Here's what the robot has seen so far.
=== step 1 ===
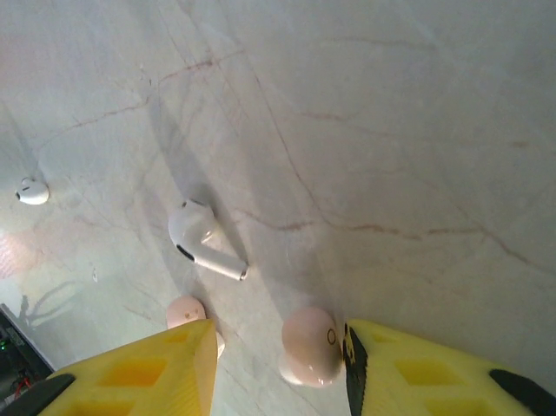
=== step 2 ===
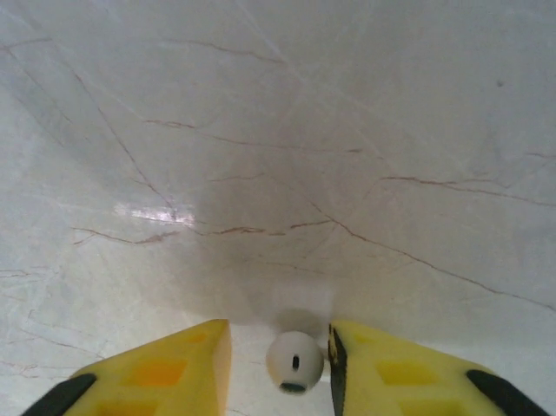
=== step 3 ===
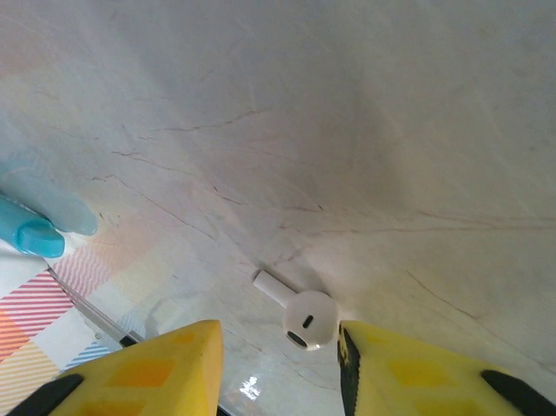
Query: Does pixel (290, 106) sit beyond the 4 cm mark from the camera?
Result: Yes.
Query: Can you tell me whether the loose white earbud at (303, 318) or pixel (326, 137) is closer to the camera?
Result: pixel (326, 137)
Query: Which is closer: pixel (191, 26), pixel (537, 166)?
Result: pixel (537, 166)
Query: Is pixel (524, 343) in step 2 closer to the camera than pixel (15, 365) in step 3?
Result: Yes.
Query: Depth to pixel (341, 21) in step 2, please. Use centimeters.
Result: 6.2
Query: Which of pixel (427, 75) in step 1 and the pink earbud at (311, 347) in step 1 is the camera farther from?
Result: pink earbud at (311, 347) in step 1
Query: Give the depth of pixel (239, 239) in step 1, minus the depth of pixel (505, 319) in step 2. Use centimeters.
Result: 2.6
